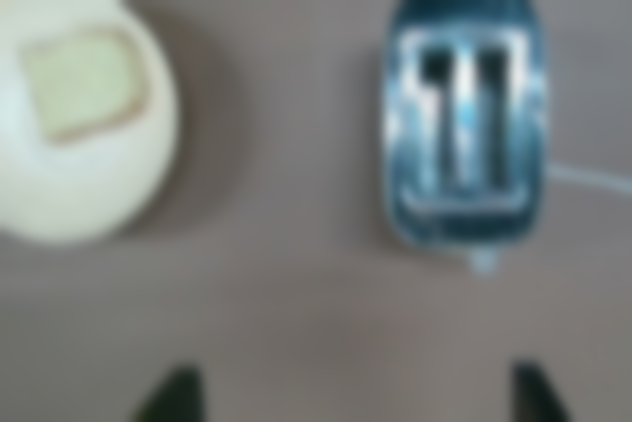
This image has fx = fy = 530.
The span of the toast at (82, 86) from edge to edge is 15 centimetres.
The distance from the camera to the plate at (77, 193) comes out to 67 centimetres.
